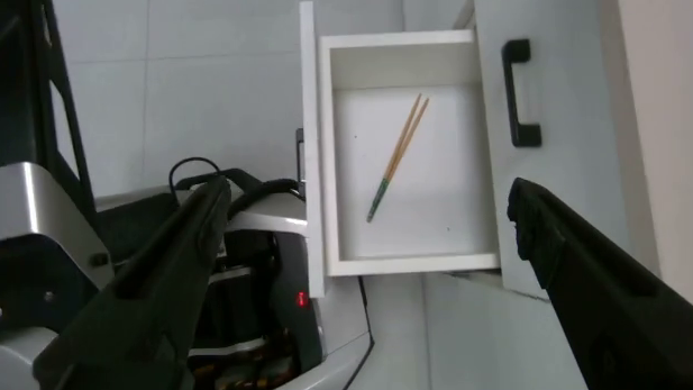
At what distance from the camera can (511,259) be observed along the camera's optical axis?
0.386 meters

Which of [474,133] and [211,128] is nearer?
[474,133]

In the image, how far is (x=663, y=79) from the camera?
0.197 m

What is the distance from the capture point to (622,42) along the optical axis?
20.0 centimetres

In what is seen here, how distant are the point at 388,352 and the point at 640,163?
83.0 cm

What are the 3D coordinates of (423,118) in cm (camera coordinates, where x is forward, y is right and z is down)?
(61.6, 12.9, -12.7)

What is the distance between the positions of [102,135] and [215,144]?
1.119ft

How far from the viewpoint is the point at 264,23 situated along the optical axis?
104.6 centimetres

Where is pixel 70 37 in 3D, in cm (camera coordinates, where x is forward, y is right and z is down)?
(110.2, -83.5, -47.6)

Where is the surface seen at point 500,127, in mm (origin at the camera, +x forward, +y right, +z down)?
(397, 166, -73)

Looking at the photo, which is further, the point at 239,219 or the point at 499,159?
the point at 239,219

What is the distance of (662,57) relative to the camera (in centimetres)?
19.8

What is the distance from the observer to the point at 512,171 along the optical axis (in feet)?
1.224

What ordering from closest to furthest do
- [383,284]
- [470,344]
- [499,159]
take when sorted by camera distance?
1. [499,159]
2. [470,344]
3. [383,284]

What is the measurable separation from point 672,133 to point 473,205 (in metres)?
0.409

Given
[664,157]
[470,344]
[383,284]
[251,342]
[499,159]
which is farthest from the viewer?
[383,284]

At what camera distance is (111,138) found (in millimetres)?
1045

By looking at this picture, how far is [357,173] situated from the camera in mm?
613

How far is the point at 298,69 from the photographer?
1020mm

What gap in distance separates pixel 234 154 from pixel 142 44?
0.451 metres

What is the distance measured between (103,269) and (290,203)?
1.565 ft

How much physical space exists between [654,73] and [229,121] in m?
0.966
